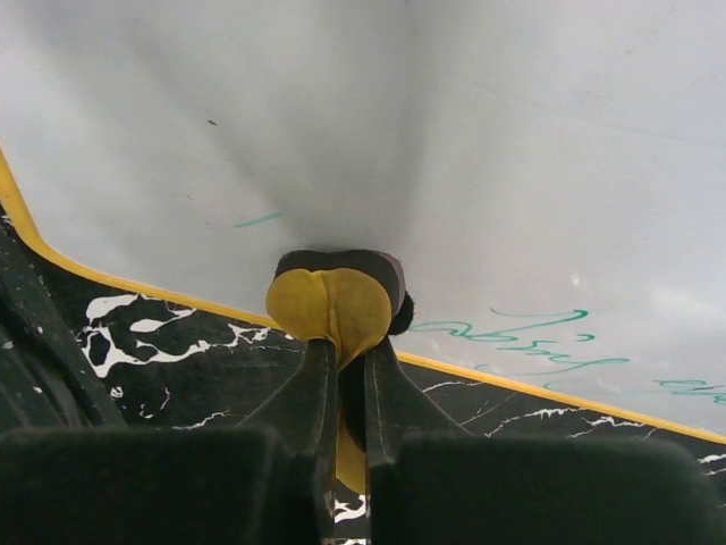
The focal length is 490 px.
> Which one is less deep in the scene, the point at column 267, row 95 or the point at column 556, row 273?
The point at column 267, row 95
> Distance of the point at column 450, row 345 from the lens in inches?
9.6 in
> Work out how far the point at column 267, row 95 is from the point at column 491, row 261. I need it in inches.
4.6 in
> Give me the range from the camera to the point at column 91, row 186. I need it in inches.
8.1 in
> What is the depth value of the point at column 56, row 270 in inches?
8.5 in
